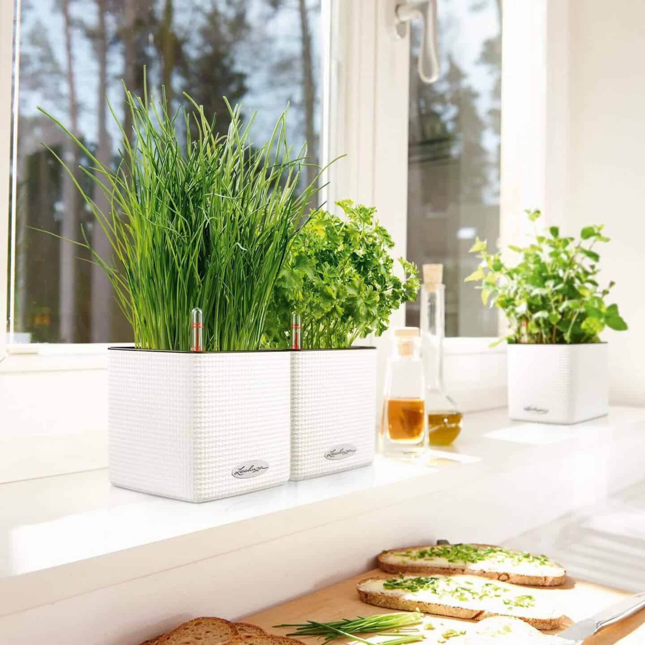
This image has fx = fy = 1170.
* **the glass bottle with cork @ [435, 361] camera distance:** 1355 millimeters
* **the bunch of chive stalks @ [193, 221] width:** 223 millimeters
* **the white square planter @ [198, 422] - width:** 149 millimeters
* **the bread slice @ [459, 598] depth from viewpoint:** 999 millimeters
* **estimated depth of the bunch of chive stalks @ [193, 221]:** 972 millimeters
* **the glass bottle with cork @ [435, 361] major axis length:** 207 millimeters
